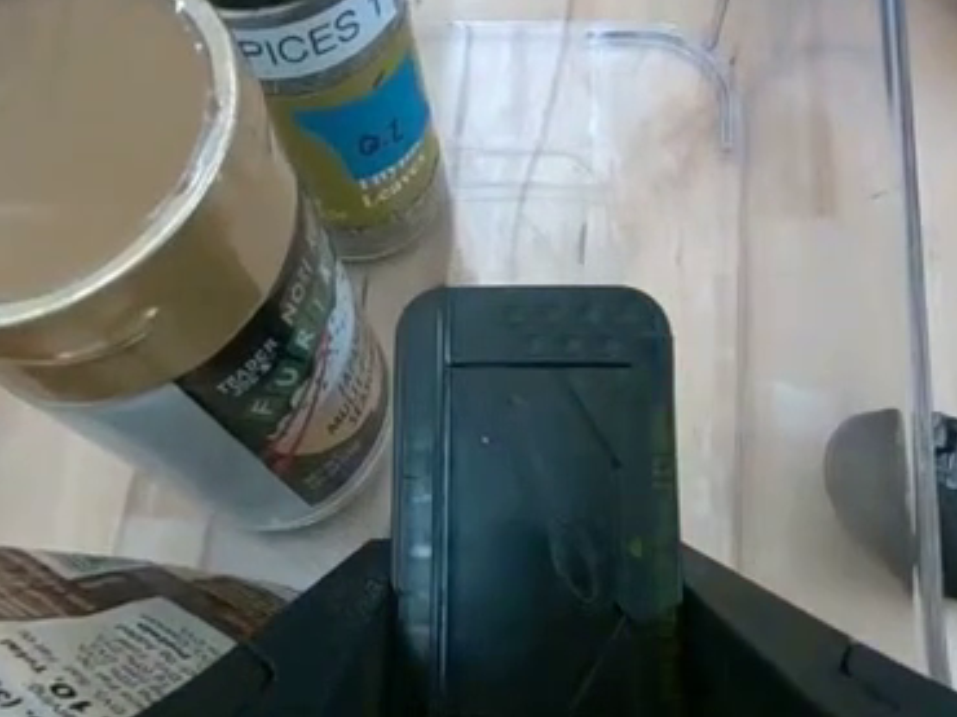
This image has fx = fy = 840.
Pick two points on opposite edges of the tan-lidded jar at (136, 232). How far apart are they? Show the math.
Physical size ≈ 5.1 cm
Opposite edges: (37, 403), (237, 61)
Apparent size = √((237 − 37)² + (403 − 61)²) = 396 px
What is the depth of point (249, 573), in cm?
20.0
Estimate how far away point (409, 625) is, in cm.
8.5
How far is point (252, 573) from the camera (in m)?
0.200
